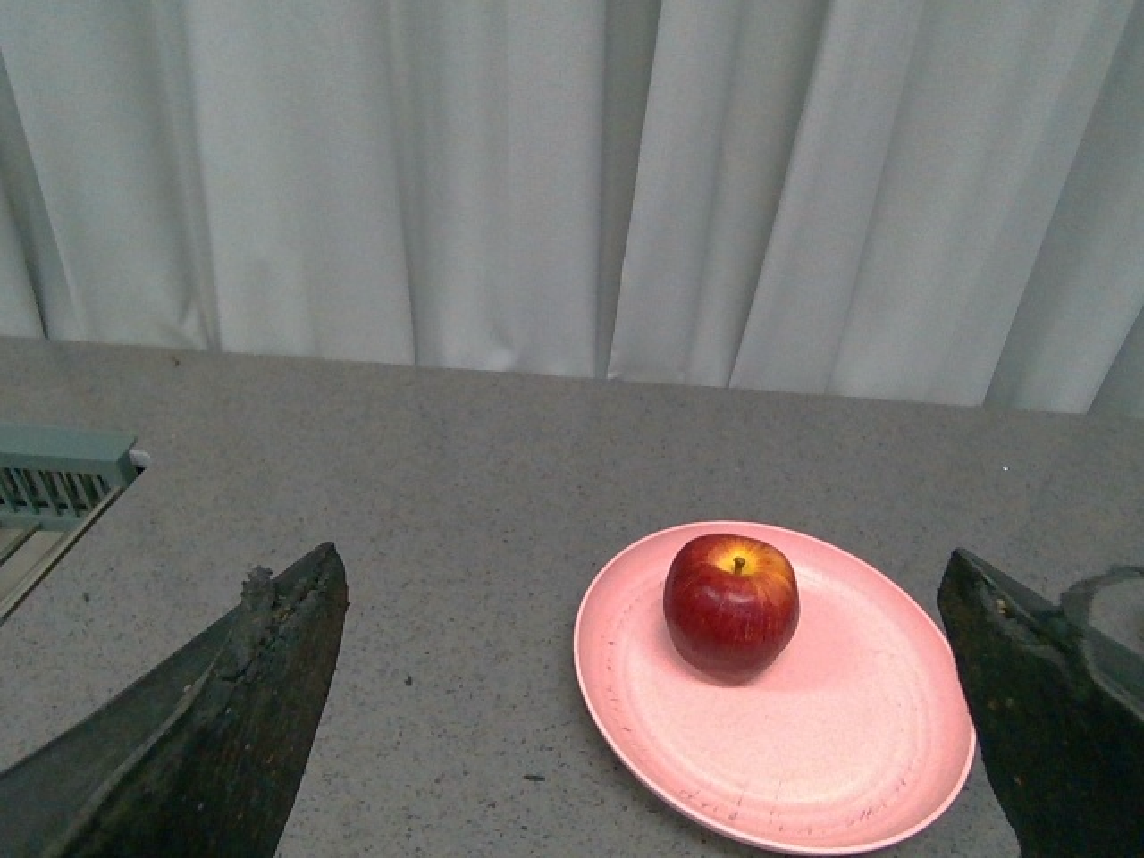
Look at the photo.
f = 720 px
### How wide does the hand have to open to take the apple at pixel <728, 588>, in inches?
3.0 in

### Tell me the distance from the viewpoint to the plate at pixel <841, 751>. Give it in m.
0.389 m

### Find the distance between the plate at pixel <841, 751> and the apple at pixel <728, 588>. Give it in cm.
10.8 cm

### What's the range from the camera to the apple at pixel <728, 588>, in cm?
39.5 cm

